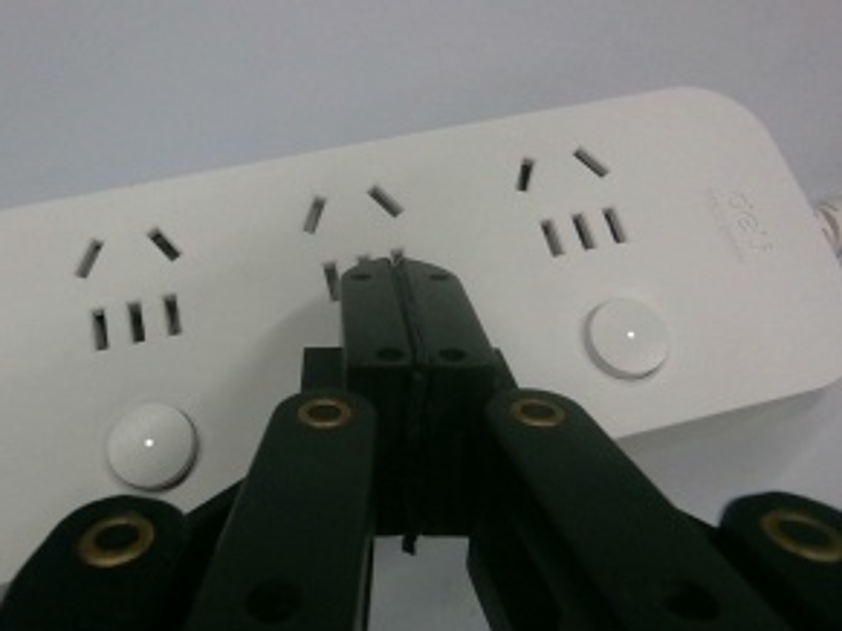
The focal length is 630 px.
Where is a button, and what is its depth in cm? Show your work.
Pixel: (626, 334)
Endpoints: (585, 338), (666, 338)
Span in pixels = 666 - 585 = 81 px
True span ~ 1.5 cm
Depth = focal length * true span / span in pixels = 630 * 1.5 / 81 = 11.7 cm
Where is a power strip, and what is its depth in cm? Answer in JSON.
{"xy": [18, 363], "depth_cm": 10.9}
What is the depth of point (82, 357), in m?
0.109
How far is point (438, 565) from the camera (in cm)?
12.9
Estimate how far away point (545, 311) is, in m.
0.114
